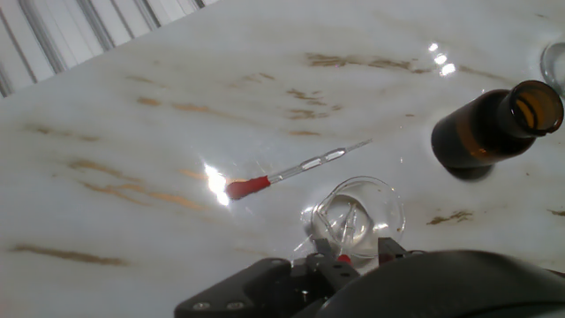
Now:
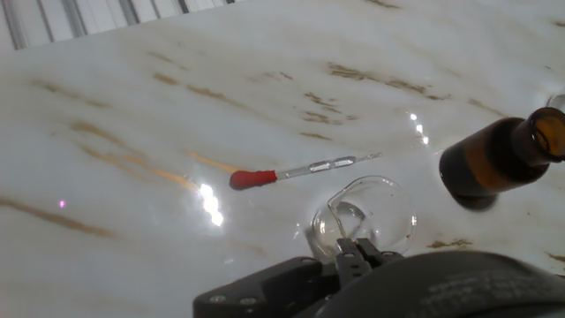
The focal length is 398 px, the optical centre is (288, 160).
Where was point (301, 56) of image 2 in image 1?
[279, 52]
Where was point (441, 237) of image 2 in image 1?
[440, 212]
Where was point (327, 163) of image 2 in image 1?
[318, 159]
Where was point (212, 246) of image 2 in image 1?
[218, 256]
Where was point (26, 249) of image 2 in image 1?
[50, 286]
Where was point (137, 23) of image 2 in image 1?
[112, 47]
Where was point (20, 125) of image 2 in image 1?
[22, 172]
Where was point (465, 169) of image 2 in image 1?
[455, 145]
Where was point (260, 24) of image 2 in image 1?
[233, 25]
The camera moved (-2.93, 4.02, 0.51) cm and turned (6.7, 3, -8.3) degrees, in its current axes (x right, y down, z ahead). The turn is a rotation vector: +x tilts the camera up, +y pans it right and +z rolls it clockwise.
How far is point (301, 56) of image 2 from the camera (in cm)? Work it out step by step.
In image 1: (279, 52)
Lens distortion: small
With the camera's turn undone = (279, 52) rotated by (-6.7, -3, 8.3) degrees = (271, 99)
Parallax in y = 99 - 56 = 43 px
Pixels from centre = 99 - 160 = -61 px
Depth = (focal length · move down - pixels from centre · move ahead) / parallax = (398 · 4.02 - (-61) · 0.51) / 43 = (1599.96 - (-31.11)) / 43 = 1631.07 / 43 = 37.9 cm
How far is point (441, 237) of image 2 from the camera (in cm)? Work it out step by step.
In image 1: (440, 212)
Lens distortion: small
With the camera's turn undone = (440, 212) rotated by (-6.7, -3, 8.3) degrees = (408, 279)
Parallax in y = 279 - 237 = 42 px
Pixels from centre = 279 - 160 = 119 px
Depth = (focal length · move down - pixels from centre · move ahead) / parallax = (398 · 4.02 - 119 · 0.51) / 42 = (1599.96 - 60.69) / 42 = 1539.27 / 42 = 36.6 cm
